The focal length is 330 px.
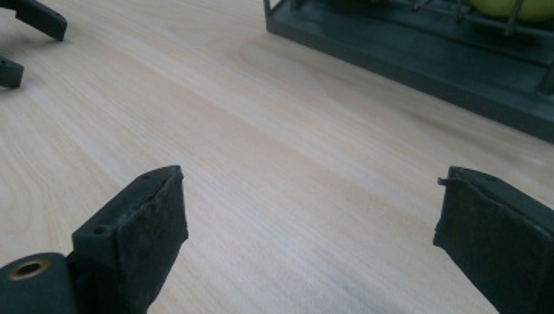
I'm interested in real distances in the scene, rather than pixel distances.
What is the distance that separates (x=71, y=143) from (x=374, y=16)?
0.230 metres

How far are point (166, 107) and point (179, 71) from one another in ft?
0.155

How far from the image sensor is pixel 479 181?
8.1 cm

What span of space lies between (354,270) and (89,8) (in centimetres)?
40.9

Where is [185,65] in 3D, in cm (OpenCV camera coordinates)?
(-7.4, -7.5, 27.1)

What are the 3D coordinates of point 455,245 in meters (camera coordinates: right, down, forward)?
(0.048, 0.024, 0.088)

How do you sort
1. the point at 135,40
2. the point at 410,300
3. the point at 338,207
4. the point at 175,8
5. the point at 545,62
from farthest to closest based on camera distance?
the point at 175,8 > the point at 135,40 > the point at 545,62 > the point at 338,207 > the point at 410,300

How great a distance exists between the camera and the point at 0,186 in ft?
0.638

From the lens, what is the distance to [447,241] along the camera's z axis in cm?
9.1

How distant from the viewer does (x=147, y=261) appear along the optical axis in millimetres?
74

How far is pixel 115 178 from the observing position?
192 millimetres

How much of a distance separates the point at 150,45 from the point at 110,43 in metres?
0.043

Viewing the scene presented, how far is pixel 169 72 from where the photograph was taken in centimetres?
26.7

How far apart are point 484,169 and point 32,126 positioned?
0.946 ft

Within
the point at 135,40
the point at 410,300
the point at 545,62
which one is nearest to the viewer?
the point at 410,300

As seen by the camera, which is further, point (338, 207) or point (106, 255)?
point (338, 207)

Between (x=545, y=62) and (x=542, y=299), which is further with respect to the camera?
(x=545, y=62)

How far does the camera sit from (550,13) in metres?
0.163

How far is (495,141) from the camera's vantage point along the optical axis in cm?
18.0

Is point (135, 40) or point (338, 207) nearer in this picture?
point (338, 207)

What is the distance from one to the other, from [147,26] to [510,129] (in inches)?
12.63

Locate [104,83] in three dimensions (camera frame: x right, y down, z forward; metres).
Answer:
(-0.137, -0.059, 0.266)

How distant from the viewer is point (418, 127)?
0.194 meters
